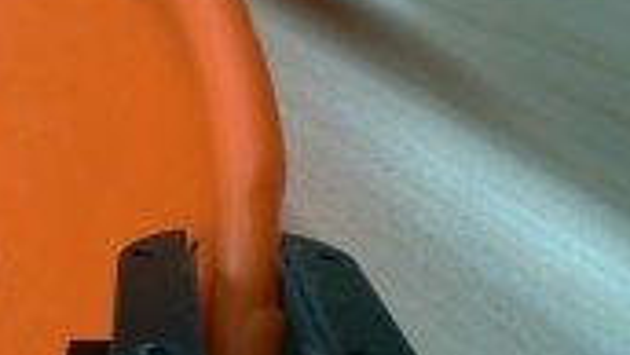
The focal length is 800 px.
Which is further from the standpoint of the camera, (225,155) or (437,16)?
(437,16)

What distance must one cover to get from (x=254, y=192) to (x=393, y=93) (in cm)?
6.2

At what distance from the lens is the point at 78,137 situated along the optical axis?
0.13 m

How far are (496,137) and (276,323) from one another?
6.5 centimetres

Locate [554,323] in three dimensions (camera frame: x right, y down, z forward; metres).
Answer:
(0.035, 0.022, 0.126)

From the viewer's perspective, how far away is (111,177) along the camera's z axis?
0.12 m

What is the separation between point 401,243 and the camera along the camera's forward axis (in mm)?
136

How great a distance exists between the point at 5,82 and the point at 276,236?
74mm

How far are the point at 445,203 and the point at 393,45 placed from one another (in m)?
0.03

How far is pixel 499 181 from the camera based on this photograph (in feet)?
0.45

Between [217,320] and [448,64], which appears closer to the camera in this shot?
[217,320]

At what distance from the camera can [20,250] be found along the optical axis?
13.4 cm

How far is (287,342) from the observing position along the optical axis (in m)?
0.09

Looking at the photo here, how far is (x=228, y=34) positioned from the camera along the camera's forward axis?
0.311 feet

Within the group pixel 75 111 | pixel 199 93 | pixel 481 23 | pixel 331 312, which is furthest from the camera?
pixel 481 23

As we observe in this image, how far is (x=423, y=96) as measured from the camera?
5.71 inches

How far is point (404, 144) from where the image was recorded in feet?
0.47

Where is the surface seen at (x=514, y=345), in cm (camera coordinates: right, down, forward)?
(2.9, 2.5, 12.6)

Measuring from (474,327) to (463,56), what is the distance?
0.05 metres

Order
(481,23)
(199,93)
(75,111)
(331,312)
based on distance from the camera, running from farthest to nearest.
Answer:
(481,23) > (75,111) > (199,93) > (331,312)

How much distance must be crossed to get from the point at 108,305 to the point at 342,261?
41 mm

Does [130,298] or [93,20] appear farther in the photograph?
[93,20]

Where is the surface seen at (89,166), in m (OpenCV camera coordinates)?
(-0.036, -0.002, 0.123)
